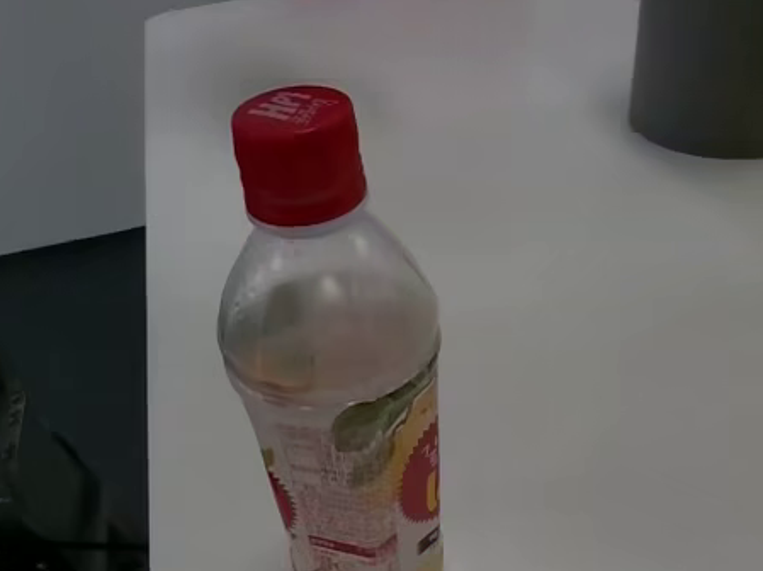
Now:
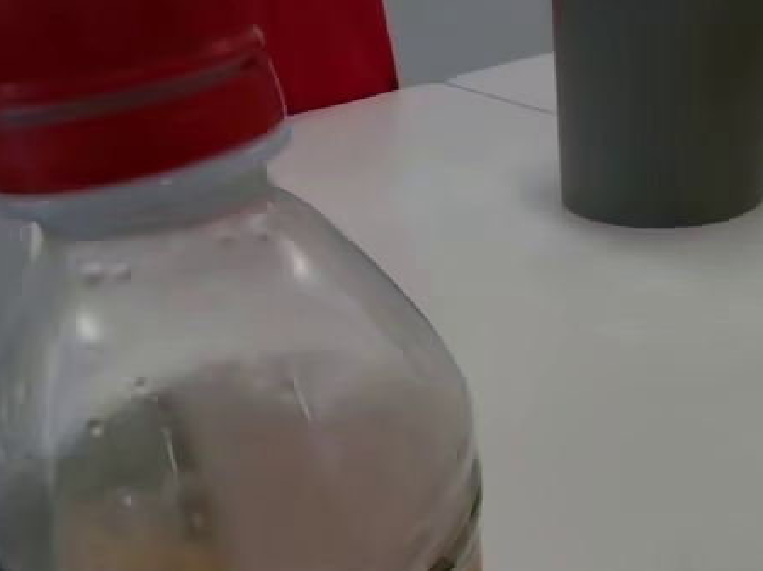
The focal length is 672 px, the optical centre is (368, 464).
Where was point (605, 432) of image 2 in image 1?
[593, 337]
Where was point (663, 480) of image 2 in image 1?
[623, 379]
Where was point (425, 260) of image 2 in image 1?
[490, 163]
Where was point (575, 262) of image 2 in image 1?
[619, 183]
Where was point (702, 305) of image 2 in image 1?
[712, 239]
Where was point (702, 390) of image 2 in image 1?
[681, 314]
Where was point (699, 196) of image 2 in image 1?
[745, 133]
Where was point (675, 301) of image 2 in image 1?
[691, 233]
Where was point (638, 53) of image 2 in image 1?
out of view
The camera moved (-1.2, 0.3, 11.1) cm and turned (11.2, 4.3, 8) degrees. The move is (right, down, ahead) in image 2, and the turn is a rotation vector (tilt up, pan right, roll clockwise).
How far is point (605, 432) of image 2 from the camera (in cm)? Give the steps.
Same point in image 1: (593, 337)
Lens distortion: small
Without the rotation = (593, 337) rotated by (-11.2, -4.3, -8) degrees = (524, 445)
Disparity in x = 524 - 605 = -81 px
Pixels from centre = 524 - 368 = 156 px
Depth = (focal length * move right - pixels from centre * move ahead) / disparity = (672 * (-1.2) - 156 * 11.1) / (-81) = (-806.4 - 1731.6) / (-81) = -2538 / (-81) = 31.3 cm
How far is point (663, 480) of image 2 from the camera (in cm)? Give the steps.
Same point in image 1: (623, 379)
Lens distortion: small
Without the rotation = (623, 379) rotated by (-11.2, -4.3, -8) degrees = (560, 481)
Disparity in x = 560 - 663 = -103 px
Pixels from centre = 560 - 368 = 192 px
Depth = (focal length * move right - pixels from centre * move ahead) / disparity = (672 * (-1.2) - 192 * 11.1) / (-103) = (-806.4 - 2131.2) / (-103) = -2937.6 / (-103) = 28.5 cm
